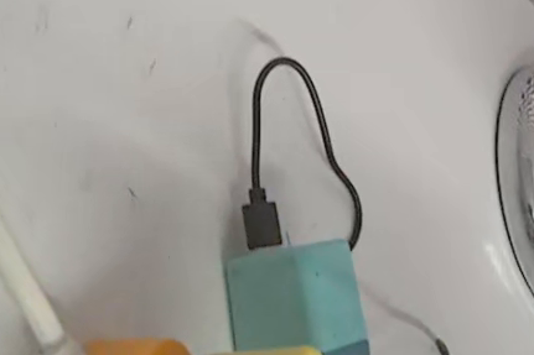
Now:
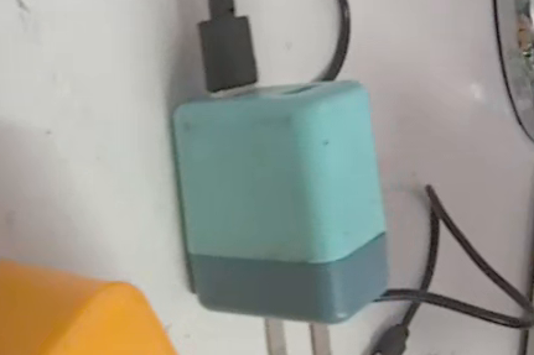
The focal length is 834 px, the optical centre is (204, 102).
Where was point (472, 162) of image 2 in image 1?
[491, 331]
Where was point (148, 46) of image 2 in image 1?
[210, 222]
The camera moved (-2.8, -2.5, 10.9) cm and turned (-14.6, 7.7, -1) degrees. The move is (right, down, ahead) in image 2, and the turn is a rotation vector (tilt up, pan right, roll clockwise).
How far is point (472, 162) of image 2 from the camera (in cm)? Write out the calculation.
Same point in image 1: (491, 331)
Lens distortion: small, but non-square pixels can throw off triangulation
Estimated depth ≈ 35.1 cm
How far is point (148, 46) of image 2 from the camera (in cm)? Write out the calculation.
Same point in image 1: (210, 222)
Lens distortion: small, but non-square pixels can throw off triangulation
Estimated depth ≈ 19.3 cm
